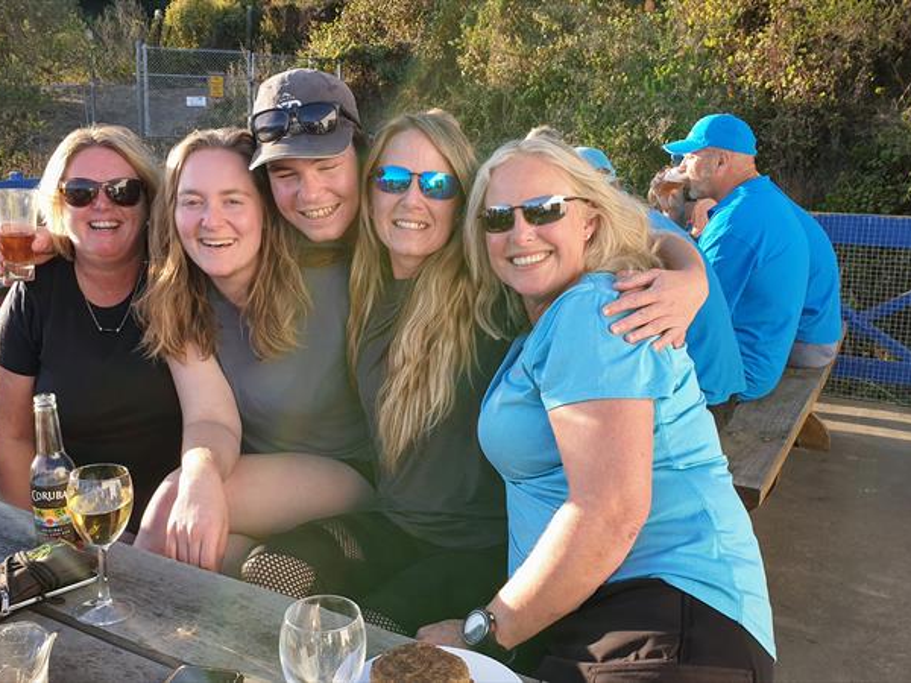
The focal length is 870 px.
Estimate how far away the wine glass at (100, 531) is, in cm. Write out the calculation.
Opposite edges: (100, 463), (100, 627)
True size ≈ 29.7 cm
Size in pixels = 627 - 463 = 164 px
Distance from the camera = focal length × true size / size in pixels = 870 × 29.7 / 164 = 157.6 cm
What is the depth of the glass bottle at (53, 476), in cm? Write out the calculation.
Opposite edges: (48, 393), (55, 540)
True size ≈ 30.3 cm
Size in pixels = √((55 - 48)² + (540 - 393)²) = 147 px
Distance from the camera = focal length × true size / size in pixels = 870 × 30.3 / 147 = 179.3 cm
